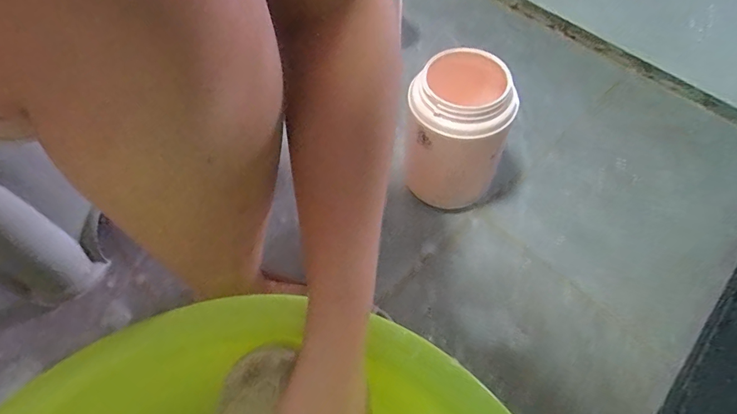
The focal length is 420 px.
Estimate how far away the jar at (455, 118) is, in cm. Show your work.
Endpoints: (461, 47), (461, 208)
Physical size ≈ 20.5 cm
Apparent size = 208 - 47 = 161 px
Depth = focal length × physical size / apparent size = 420 × 20.5 / 161 = 53.5 cm
